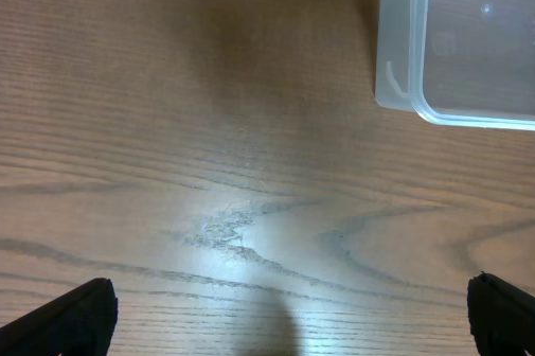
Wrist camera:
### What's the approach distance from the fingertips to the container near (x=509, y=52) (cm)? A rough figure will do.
22 cm

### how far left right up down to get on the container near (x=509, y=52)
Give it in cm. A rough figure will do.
Right by 17 cm; up by 4 cm

